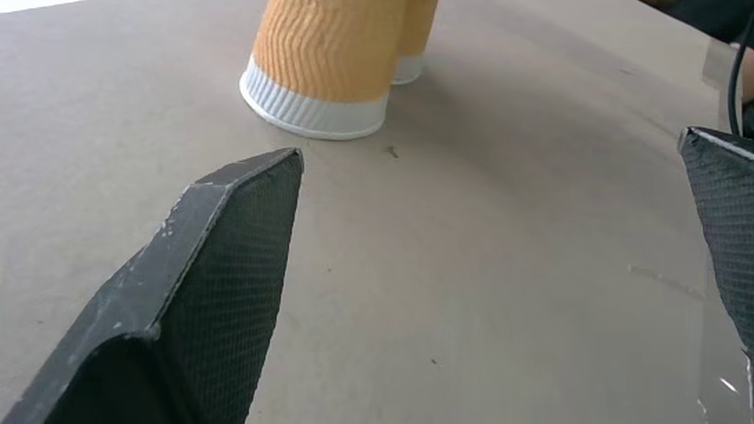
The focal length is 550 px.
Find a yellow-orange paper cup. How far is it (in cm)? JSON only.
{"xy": [318, 74], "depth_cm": 23.9}
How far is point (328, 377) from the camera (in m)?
0.152
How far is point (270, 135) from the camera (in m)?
0.230
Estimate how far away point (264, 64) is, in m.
0.243
